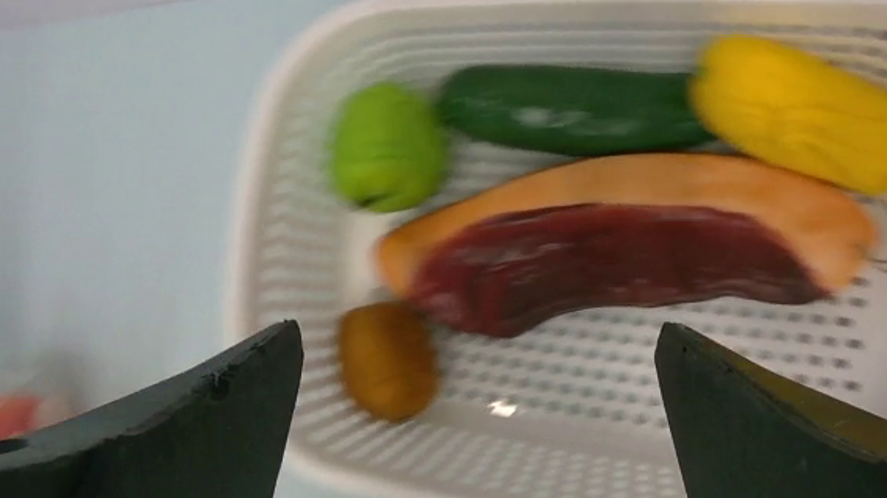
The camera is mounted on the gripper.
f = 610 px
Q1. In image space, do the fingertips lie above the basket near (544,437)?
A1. yes

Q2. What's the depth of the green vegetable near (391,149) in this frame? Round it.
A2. approximately 31 cm

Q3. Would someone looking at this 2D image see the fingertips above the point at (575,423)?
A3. yes

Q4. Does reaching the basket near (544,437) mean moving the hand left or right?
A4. right

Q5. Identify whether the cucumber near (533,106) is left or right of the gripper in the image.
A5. right

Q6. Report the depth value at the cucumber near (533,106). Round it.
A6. approximately 31 cm

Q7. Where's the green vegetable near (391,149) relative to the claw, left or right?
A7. left

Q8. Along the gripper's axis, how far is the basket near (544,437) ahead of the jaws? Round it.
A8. approximately 5 cm

